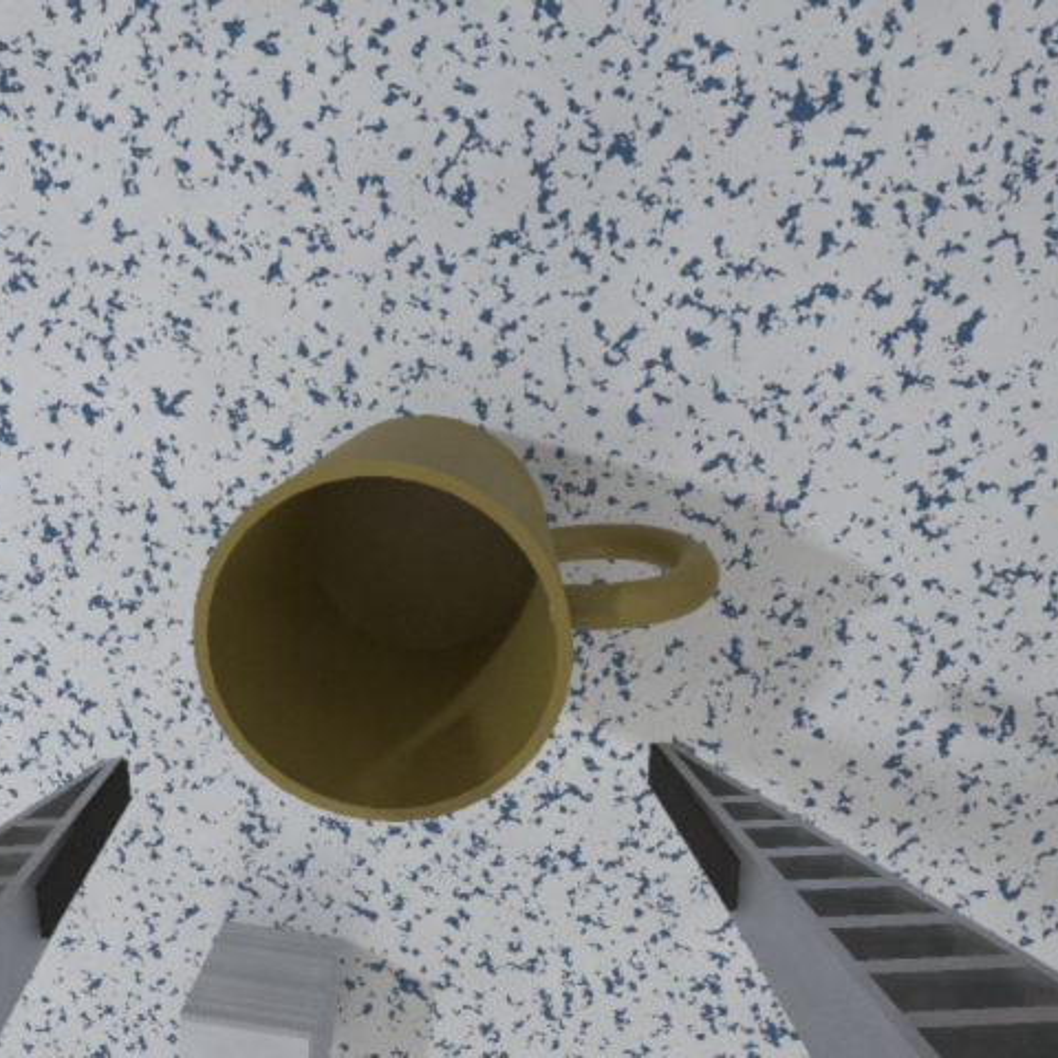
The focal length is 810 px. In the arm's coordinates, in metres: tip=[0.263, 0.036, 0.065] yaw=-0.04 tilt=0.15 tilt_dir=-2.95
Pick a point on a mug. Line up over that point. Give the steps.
Mug: at (413, 620)
Going straight down, the gripper lands at: (440, 585)
Gap right in the picture ≈ -0.009 m
Gap up in the picture ≈ -0.012 m
Picture right, in the arm's axes = (cos(yaw), sin(yaw)) = (cos(-0.04), sin(-0.04)) = (0.999, -0.040)
Picture up, in the arm's axes = (-sin(yaw), cos(yaw)) = (0.040, 0.999)
Move = gap right · picture right + gap up · picture up = -0.009 · (0.999, -0.040) + (-0.012) · (0.040, 0.999) = (-0.009, -0.012) m
Goal = tip + move = (0.263, 0.036) + (-0.009, -0.012) = (0.254, 0.024) m
Length of the move = √((-0.009)² + (-0.012)²) = 0.015 m
Lined up to begin with (within 0.02 m)? 0.015 < 0.02, so yes
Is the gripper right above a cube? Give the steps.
Cube: at (263, 997)
Going straight down, the gripper lands at: (440, 585)
Gap right in the picture ≈ -0.055 m
Gap up in the picture ≈ -0.131 m
Picture right, in the arm's axes = (cos(yaw), sin(yaw)) = (cos(-0.04), sin(-0.04)) = (0.999, -0.040)
Picture up, in the arm's axes = (-sin(yaw), cos(yaw)) = (0.040, 0.999)
Move = gap right · picture right + gap up · picture up = -0.055 · (0.999, -0.040) + (-0.131) · (0.040, 0.999) = (-0.060, -0.129) m
Goal = tip + move = (0.263, 0.036) + (-0.060, -0.129) = (0.203, -0.093) m
Length of the move = √((-0.060)² + (-0.129)²) = 0.142 m
Lined up (within 0.02 m)? 0.142 ≥ 0.02, so no
